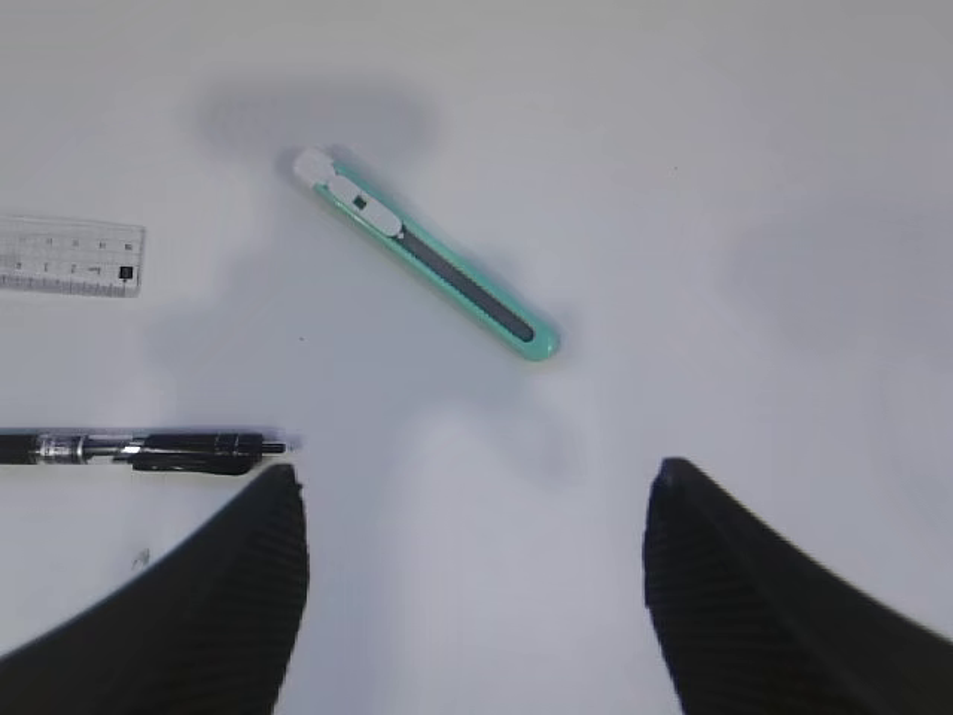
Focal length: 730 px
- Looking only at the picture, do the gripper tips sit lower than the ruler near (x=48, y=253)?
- Yes.
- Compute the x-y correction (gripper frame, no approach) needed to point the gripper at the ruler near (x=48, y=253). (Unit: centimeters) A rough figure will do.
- Go 17 cm left and 2 cm down.
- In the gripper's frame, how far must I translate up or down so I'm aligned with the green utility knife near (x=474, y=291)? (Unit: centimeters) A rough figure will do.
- Shift 3 cm down.
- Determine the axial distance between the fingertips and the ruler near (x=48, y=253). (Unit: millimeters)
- Roughly 188 mm ahead of the tips.
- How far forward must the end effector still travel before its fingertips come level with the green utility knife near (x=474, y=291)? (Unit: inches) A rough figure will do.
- 7 in or so.
